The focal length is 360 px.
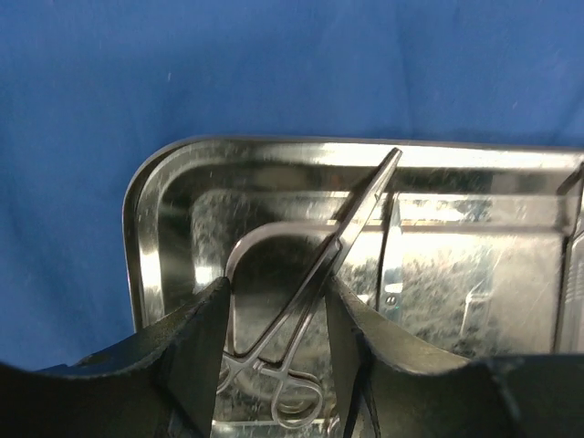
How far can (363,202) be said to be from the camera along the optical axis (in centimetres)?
14.6

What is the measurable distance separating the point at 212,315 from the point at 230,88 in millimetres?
80

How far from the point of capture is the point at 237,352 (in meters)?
0.163

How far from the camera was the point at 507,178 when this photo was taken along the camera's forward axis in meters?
0.149

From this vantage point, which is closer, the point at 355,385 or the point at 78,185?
the point at 355,385

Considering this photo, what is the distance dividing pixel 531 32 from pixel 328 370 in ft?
0.544

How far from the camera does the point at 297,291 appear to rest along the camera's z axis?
156 millimetres

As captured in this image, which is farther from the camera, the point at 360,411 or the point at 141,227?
the point at 141,227

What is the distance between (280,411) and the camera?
0.577ft

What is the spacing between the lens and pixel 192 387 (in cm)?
8.6

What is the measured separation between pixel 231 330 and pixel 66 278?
71mm

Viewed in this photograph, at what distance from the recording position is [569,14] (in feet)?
0.436

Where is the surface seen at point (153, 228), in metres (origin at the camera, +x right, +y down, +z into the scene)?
(-0.057, 0.003, 0.139)

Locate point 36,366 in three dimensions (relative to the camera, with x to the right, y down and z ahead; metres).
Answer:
(-0.115, 0.063, 0.154)

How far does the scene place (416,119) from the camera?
0.455ft

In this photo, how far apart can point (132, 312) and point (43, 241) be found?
4.4 centimetres

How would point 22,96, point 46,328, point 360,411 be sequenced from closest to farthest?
1. point 360,411
2. point 22,96
3. point 46,328

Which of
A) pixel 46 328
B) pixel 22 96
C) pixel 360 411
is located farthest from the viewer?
pixel 46 328

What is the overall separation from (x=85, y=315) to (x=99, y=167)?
0.064 metres

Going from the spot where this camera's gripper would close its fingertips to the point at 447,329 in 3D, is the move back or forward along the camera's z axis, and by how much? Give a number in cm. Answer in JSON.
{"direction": "forward", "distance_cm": 2.1}

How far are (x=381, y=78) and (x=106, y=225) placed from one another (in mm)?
121

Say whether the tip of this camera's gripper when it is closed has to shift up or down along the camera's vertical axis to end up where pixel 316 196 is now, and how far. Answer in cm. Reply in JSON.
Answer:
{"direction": "up", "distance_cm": 3.5}

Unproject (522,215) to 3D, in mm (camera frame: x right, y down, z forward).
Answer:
(99, -3, 155)

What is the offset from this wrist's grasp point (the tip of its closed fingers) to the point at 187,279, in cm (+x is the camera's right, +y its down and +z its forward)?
(-3.8, 0.0, 0.1)

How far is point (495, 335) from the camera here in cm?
17.3

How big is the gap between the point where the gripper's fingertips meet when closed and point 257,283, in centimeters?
1.0
